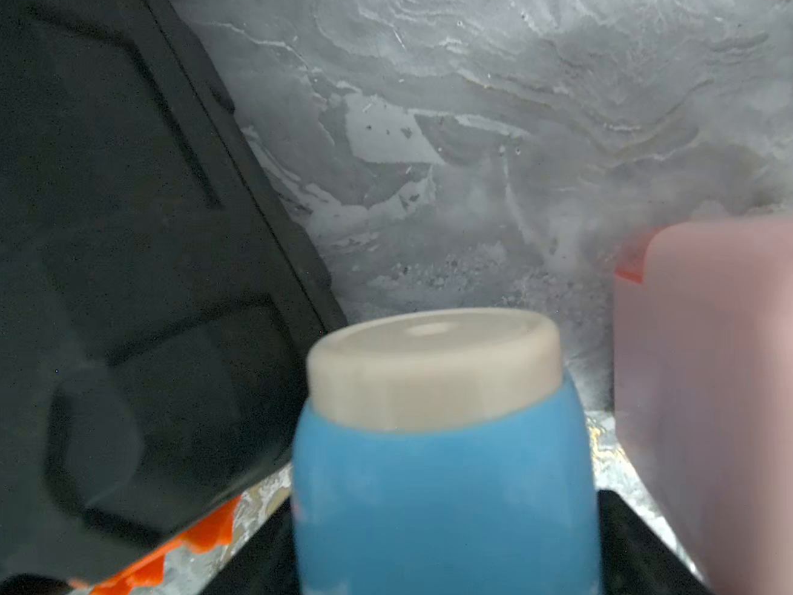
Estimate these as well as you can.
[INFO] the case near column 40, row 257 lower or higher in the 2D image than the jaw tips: higher
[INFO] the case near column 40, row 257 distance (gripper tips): 91mm
